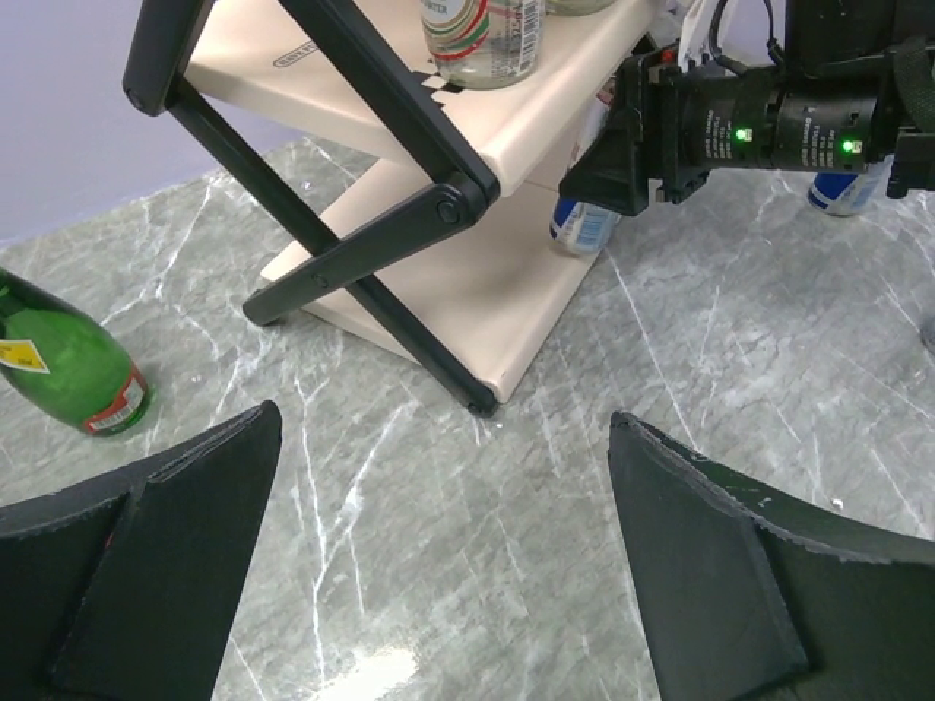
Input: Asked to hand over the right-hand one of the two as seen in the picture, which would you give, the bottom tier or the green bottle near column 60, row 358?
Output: the bottom tier
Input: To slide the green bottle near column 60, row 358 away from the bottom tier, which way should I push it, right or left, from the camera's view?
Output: left
